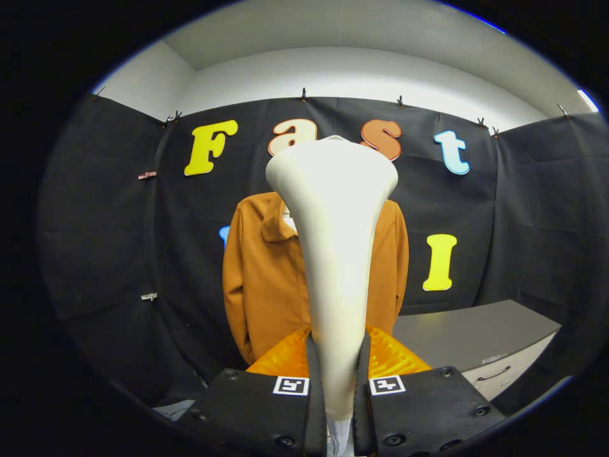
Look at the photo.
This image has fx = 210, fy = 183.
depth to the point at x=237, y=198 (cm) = 88.7
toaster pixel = toaster not found
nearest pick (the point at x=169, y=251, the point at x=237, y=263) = point at x=237, y=263
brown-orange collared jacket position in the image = x=262, y=279
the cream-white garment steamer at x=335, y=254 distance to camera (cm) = 10.3
